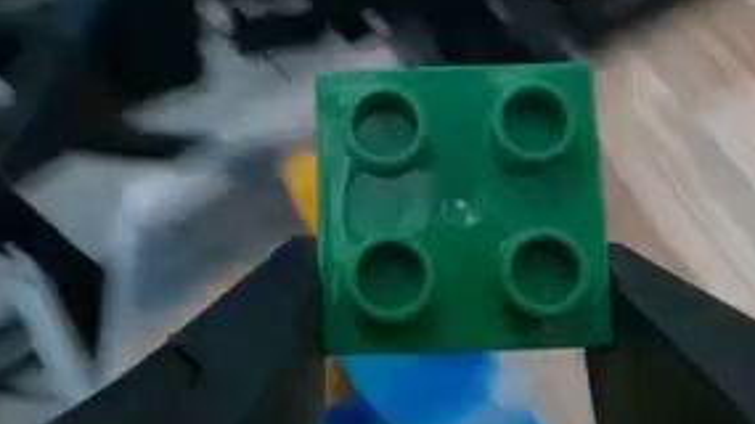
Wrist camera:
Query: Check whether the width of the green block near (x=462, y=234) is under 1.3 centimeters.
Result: No.
